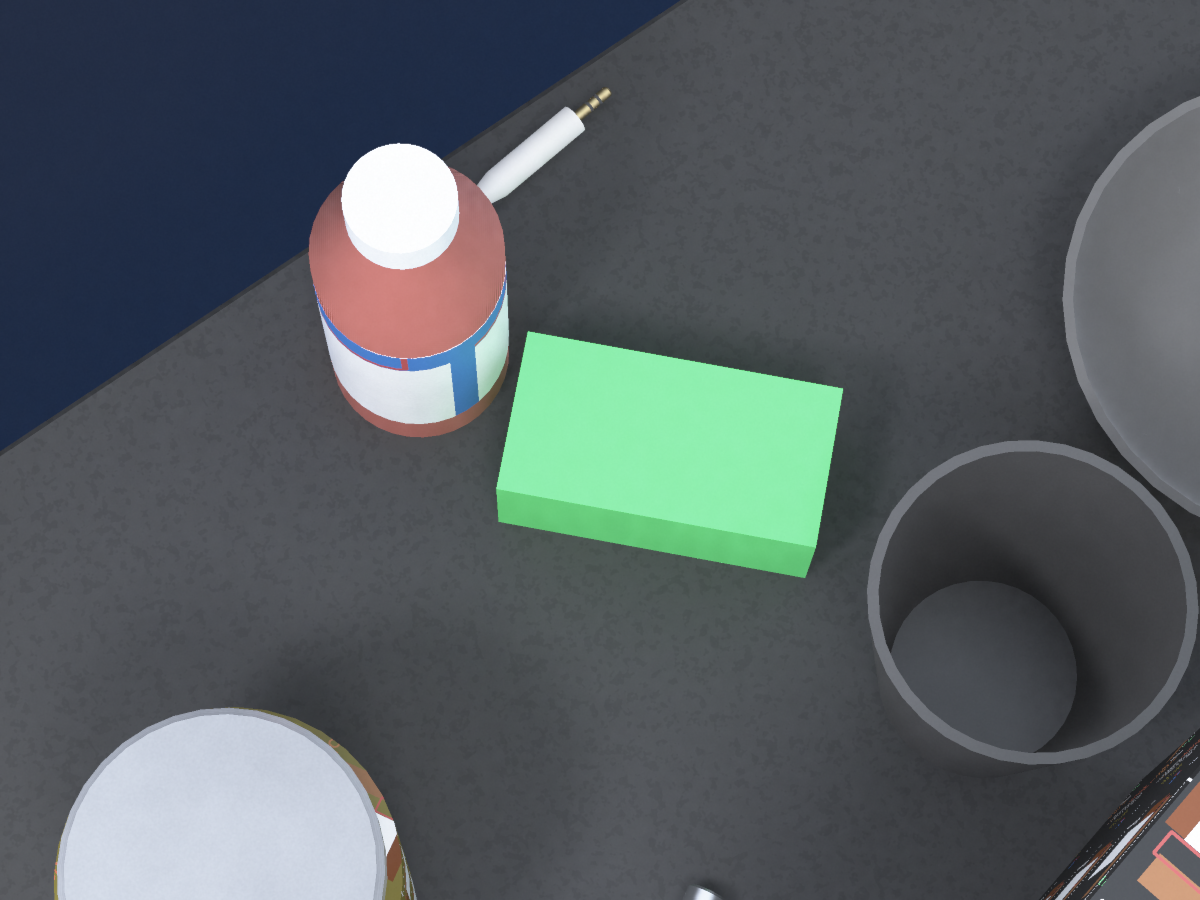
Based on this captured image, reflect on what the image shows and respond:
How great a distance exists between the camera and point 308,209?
1421mm

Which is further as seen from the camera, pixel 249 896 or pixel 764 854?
pixel 764 854

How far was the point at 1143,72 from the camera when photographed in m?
0.969

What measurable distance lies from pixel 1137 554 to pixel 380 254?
0.722 ft

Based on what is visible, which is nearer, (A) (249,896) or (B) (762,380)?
(A) (249,896)

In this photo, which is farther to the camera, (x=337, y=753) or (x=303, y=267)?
(x=303, y=267)

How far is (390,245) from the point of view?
80.8 cm

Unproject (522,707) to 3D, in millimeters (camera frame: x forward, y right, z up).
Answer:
(914, -23, -75)

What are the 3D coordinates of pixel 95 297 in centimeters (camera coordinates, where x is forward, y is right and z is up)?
(134.7, -21.6, 6.5)

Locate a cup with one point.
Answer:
[1027, 609]

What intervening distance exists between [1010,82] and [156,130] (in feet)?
1.321

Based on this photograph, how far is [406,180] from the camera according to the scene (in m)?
0.812

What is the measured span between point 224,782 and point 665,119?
0.282 metres

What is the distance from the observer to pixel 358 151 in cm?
139.8

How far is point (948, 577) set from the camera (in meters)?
0.914

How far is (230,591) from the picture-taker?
922mm

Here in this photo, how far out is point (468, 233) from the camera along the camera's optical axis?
0.833m

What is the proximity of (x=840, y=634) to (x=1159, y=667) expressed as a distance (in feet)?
0.388

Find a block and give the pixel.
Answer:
(668, 454)
